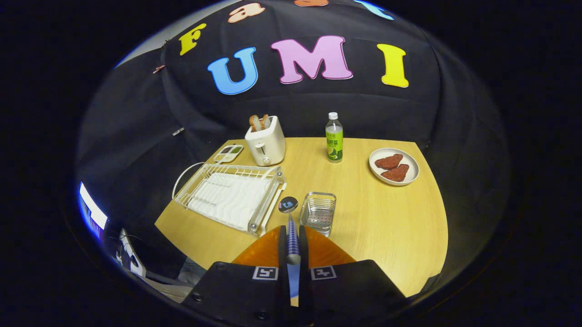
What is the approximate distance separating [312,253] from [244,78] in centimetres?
85.3

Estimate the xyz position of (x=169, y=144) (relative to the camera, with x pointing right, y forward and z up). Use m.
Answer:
(-0.896, 0.770, 0.207)

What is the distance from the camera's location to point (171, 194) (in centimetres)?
83.0

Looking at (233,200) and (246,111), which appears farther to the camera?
(246,111)

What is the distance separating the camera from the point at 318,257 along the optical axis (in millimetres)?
83

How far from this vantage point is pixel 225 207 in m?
0.456

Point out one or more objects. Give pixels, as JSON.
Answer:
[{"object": "dark round bowl", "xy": [288, 205]}]

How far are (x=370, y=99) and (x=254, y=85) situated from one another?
59.4cm

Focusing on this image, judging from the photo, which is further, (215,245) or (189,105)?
(189,105)

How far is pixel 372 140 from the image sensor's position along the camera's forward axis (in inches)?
24.75

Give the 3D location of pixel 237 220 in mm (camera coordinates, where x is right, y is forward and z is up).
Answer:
(-174, 403, -179)

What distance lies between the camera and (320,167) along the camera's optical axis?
1.792 ft

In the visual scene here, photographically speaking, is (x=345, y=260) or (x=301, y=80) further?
(x=301, y=80)

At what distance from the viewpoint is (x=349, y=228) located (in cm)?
33.8

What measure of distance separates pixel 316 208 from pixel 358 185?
0.169 metres

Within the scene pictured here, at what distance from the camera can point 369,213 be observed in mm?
356

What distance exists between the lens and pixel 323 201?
356mm

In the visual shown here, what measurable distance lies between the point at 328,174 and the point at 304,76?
0.529 metres
